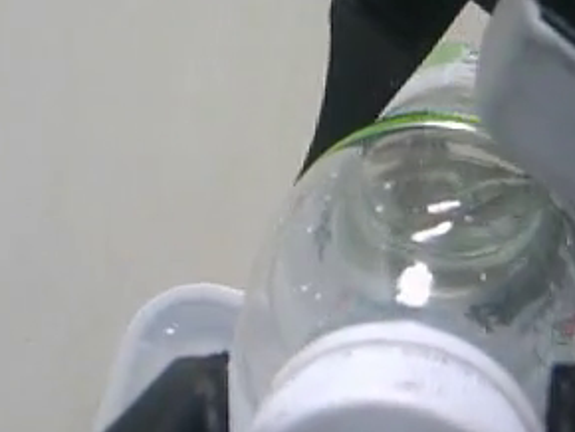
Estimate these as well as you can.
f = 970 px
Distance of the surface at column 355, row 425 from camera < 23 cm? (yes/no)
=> yes
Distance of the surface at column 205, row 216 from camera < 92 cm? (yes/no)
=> yes
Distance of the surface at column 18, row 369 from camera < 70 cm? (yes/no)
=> yes
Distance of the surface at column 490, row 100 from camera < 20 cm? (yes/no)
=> yes
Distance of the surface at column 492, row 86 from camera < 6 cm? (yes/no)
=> no
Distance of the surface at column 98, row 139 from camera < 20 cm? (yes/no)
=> no
